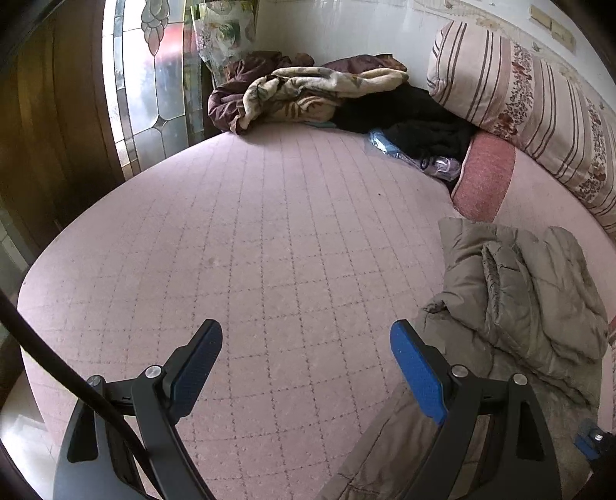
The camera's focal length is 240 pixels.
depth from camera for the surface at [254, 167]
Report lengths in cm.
Close to 40.0 centimeters.
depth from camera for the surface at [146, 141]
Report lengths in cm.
Close to 60.5 centimeters.
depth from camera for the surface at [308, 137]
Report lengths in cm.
Close to 49.5 centimeters.
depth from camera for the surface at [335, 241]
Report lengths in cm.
Close to 30.4 centimeters.
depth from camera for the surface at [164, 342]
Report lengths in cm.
Close to 18.4 centimeters.
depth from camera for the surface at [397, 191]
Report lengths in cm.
Close to 40.9 centimeters.
